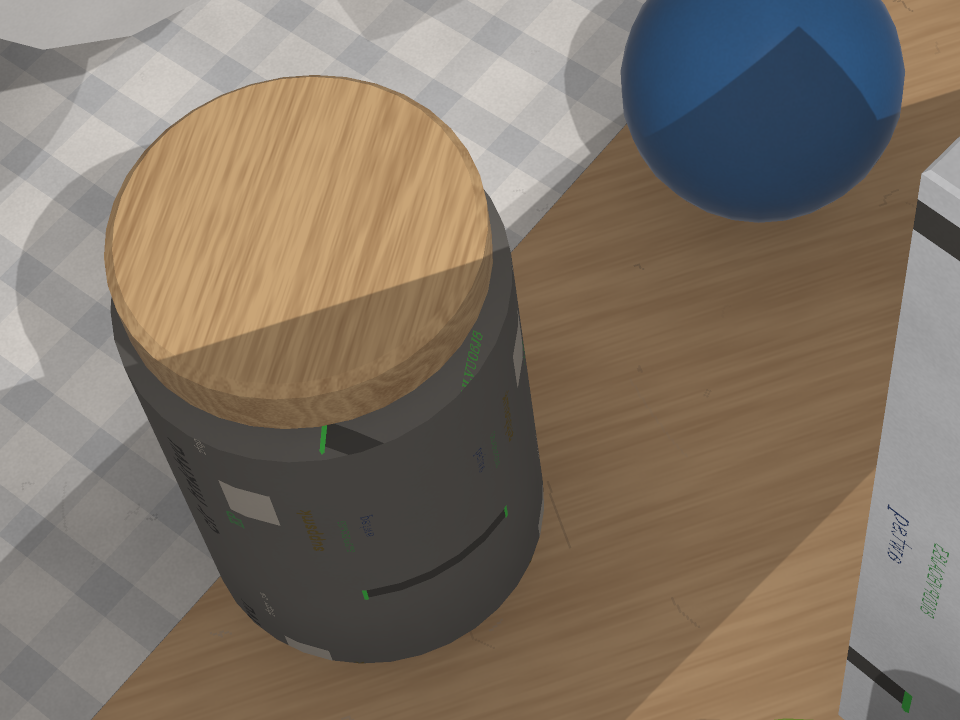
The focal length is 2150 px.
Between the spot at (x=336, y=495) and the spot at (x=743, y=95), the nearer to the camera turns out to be the spot at (x=336, y=495).
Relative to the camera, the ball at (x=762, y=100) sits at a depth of 48 cm.
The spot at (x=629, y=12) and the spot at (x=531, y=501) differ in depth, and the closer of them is the spot at (x=531, y=501).
